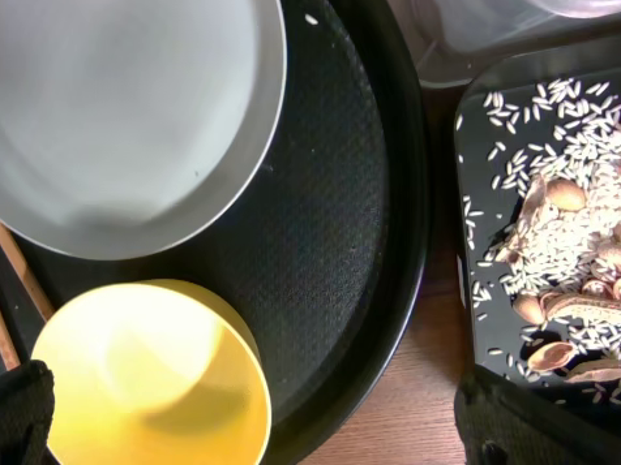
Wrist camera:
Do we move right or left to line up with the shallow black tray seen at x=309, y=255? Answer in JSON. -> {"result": "right"}
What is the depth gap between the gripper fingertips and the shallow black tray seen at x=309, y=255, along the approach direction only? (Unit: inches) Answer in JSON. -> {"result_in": 4.9}
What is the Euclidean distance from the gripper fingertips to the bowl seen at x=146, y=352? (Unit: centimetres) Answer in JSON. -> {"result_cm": 16.2}
